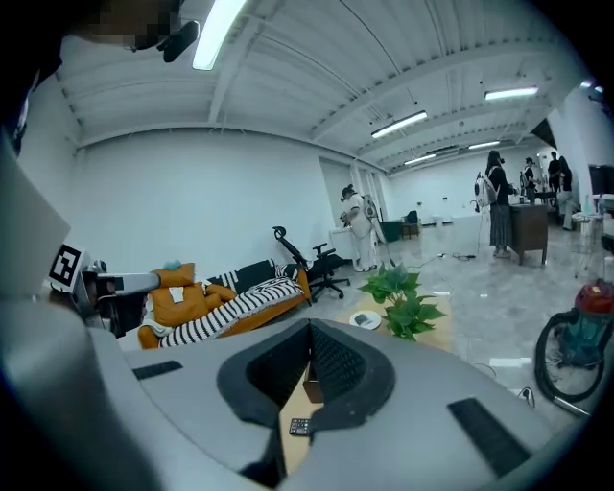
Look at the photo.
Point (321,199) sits 2.83 m from the camera.
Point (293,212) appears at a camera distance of 2.36 m.
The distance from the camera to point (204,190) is 1.53 m.
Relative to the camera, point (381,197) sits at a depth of 4.67 m.
